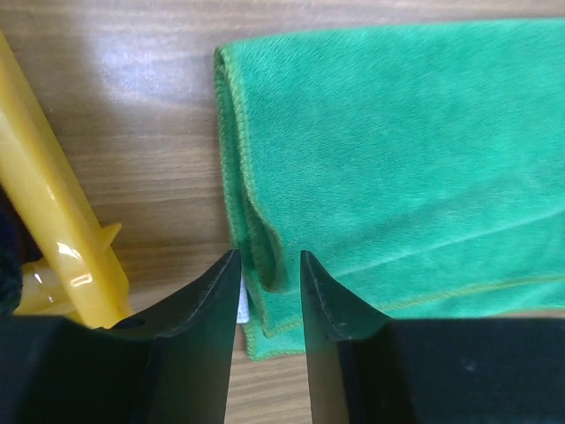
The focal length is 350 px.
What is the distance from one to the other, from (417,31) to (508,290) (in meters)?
0.17

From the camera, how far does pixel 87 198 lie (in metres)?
0.16

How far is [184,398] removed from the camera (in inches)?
2.71

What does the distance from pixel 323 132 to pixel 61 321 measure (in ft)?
0.46

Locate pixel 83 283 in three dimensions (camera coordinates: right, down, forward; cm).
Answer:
(-6.2, 2.1, 10.5)

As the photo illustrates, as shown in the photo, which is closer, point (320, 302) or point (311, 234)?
point (320, 302)

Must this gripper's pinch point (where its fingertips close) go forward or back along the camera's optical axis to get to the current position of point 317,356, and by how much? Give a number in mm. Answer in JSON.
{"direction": "back", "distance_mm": 69}

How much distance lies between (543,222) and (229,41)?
0.706ft

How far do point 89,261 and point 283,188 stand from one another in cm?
8.7

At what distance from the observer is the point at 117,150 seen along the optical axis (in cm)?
15.4

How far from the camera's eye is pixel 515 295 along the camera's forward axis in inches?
9.03

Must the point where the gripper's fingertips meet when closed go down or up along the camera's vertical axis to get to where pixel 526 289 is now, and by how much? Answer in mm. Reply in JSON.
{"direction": "down", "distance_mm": 30}

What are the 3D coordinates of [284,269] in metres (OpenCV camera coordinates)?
(0.000, 0.026, 0.168)

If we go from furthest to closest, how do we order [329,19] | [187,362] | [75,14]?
[329,19] > [75,14] > [187,362]

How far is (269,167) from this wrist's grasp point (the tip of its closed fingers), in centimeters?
4.2

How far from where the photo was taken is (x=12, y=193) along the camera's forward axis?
93 mm

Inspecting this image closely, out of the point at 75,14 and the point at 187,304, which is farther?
the point at 75,14

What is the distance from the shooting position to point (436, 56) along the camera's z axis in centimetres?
16.2

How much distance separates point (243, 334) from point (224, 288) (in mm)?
99

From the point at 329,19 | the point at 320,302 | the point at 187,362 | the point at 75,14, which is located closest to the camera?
the point at 187,362

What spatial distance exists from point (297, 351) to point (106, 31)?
7.37 inches

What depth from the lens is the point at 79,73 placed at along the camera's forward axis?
143mm

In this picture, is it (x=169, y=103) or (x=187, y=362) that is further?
(x=169, y=103)

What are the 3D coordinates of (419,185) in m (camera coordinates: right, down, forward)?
(0.071, -0.016, 0.180)

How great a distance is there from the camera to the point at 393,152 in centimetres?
17.2

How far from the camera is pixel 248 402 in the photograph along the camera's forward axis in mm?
210

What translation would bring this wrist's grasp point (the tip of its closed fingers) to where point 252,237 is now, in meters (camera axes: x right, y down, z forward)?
(-0.009, -0.009, 0.016)
